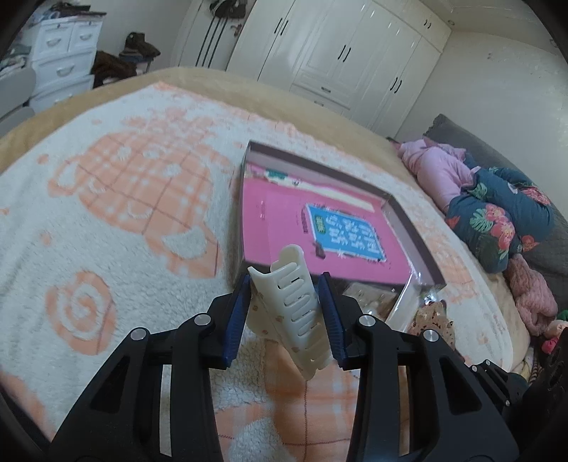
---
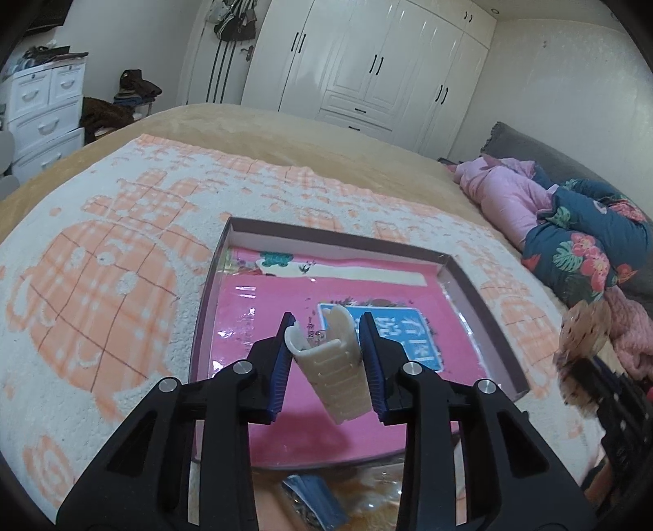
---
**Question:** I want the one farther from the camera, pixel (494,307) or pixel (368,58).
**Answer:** pixel (368,58)

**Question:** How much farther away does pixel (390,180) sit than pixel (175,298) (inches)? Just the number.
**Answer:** 20.4

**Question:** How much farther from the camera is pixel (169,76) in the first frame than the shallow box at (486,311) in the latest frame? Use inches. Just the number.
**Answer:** 15.6

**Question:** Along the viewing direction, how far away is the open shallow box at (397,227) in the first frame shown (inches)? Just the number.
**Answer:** 14.9

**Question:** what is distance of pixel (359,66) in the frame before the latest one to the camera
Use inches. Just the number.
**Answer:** 79.4

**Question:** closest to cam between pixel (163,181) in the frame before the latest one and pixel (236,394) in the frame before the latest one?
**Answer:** pixel (236,394) in the frame before the latest one

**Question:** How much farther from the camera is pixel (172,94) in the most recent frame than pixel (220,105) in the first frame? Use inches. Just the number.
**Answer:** 61.6

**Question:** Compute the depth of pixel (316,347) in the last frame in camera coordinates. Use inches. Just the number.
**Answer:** 4.0

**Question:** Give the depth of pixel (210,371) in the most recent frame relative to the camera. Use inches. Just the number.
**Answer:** 6.2

